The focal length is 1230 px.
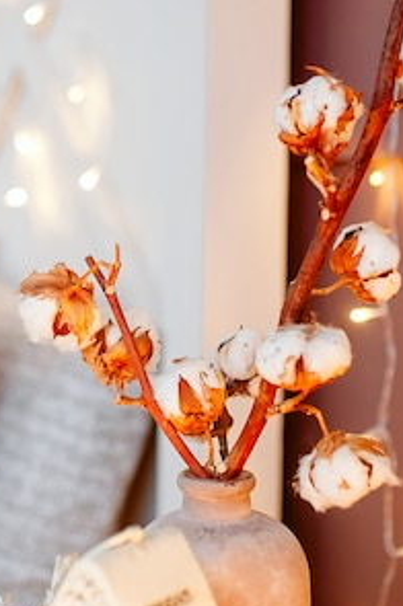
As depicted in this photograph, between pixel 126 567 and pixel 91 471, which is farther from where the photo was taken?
pixel 91 471

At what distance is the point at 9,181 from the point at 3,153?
0.06 m

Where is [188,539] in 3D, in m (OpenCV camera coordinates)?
(-0.01, 0.17, 0.91)

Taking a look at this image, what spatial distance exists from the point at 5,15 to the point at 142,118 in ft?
1.59

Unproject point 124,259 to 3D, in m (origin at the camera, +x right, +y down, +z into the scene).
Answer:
(-0.11, -0.06, 1.78)

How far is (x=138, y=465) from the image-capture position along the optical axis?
5.24ft

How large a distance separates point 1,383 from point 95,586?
0.92 m

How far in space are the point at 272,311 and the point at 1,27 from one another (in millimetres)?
872

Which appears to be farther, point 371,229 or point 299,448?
point 299,448

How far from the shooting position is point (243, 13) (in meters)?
1.48

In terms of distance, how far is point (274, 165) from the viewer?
152cm

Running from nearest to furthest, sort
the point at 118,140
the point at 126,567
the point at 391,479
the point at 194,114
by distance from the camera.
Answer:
the point at 126,567, the point at 391,479, the point at 194,114, the point at 118,140

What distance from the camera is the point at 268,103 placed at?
4.92 ft

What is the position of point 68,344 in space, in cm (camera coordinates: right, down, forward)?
(-10, 3, 91)

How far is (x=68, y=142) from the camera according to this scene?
1.92 meters

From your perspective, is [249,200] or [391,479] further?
[249,200]

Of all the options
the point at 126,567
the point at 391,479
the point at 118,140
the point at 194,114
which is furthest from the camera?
the point at 118,140

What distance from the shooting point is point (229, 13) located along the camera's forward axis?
4.82ft

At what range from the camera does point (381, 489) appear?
145cm

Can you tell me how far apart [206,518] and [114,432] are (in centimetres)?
65

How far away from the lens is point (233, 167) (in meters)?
1.49

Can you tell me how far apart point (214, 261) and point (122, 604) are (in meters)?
0.74

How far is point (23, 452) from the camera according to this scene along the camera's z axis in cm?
158
